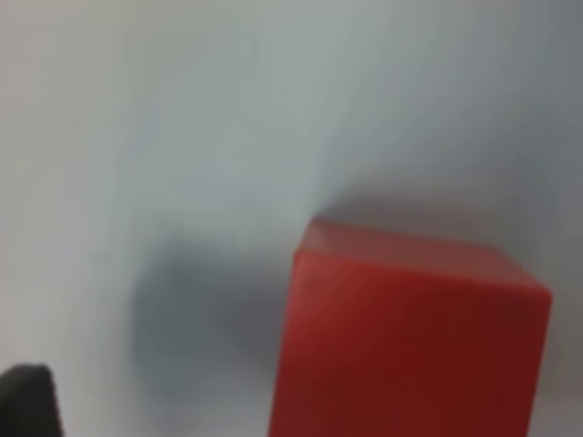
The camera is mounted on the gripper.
| farthest of the surface at 340,83 and the red cube at 407,364 | surface at 340,83 |
| camera-nearest of the surface at 13,156 and the surface at 363,313 | surface at 363,313 |
| the surface at 177,217 observed depth (centimetres) | 14 |
